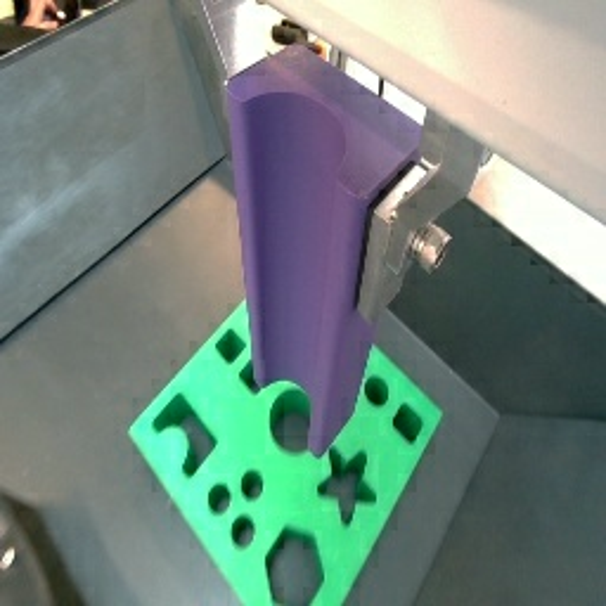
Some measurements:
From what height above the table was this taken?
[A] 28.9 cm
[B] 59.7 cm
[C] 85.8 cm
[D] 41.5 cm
[D]
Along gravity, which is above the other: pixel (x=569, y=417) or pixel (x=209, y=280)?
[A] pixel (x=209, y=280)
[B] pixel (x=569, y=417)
[B]
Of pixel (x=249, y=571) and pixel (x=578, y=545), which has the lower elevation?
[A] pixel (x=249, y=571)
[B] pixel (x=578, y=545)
[A]
